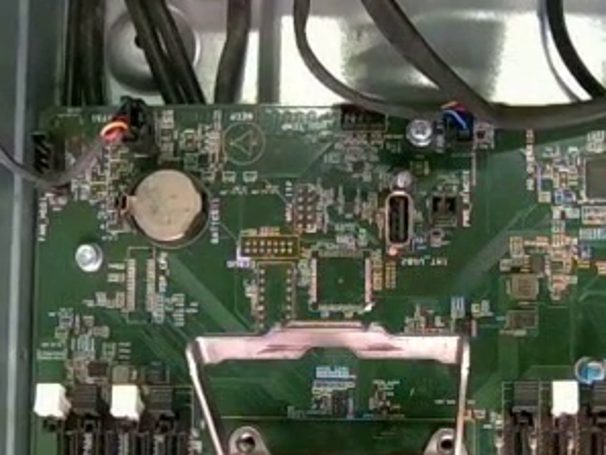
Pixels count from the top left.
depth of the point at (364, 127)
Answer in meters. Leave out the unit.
0.234

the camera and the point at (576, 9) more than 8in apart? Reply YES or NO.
YES

